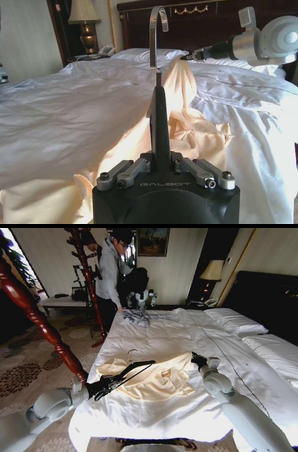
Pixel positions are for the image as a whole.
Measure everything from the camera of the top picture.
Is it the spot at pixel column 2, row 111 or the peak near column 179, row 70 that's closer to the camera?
peak near column 179, row 70

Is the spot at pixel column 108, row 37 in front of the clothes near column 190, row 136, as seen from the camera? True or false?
False.

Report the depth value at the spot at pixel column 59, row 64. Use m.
3.59

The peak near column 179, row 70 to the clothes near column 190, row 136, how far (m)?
0.21

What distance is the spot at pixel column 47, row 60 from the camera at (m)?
3.41

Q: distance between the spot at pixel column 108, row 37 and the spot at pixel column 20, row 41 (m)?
1.59

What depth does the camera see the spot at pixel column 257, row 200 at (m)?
0.41

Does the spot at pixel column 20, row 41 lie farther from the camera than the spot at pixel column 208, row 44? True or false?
True.

